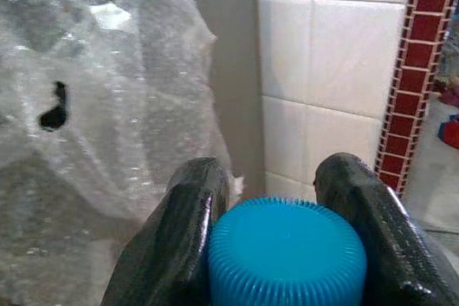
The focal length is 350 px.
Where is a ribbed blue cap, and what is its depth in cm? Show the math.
Pixel: (288, 259)
Edges: (210, 279), (364, 279)
Size in the image = 364 − 210 = 154 px
Physical size ≈ 2.7 cm
Distance = focal length × physical size / size in the image = 350 × 2.7 / 154 = 6.1 cm
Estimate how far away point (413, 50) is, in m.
0.630
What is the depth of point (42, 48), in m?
0.281
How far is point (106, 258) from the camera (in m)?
0.395
